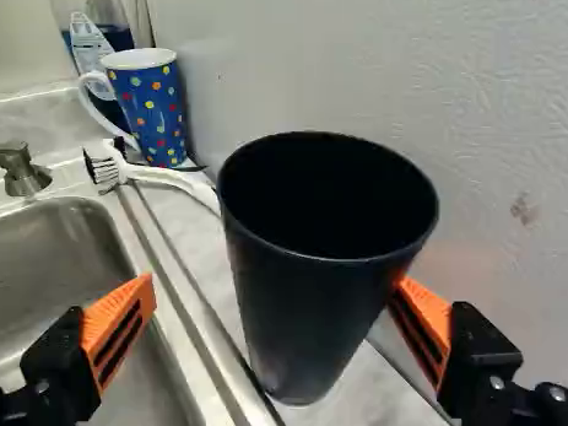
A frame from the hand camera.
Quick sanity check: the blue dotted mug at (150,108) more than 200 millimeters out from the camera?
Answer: Yes
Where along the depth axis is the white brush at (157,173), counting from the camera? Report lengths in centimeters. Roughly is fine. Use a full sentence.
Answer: The z-distance from the camera to the white brush at (157,173) is 37 centimeters.
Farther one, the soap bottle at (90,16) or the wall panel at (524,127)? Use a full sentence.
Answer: Comparing how far the soap bottle at (90,16) and the wall panel at (524,127) are from the camera, the farther is the soap bottle.
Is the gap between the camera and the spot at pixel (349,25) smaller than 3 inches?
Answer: No
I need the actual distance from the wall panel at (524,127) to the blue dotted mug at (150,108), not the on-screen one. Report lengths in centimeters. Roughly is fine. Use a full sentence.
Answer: distance from the wall panel at (524,127) to the blue dotted mug at (150,108) is roughly 36 centimeters
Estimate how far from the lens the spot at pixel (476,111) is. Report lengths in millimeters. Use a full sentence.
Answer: Measured from the camera, the spot at pixel (476,111) is 127 millimeters away.
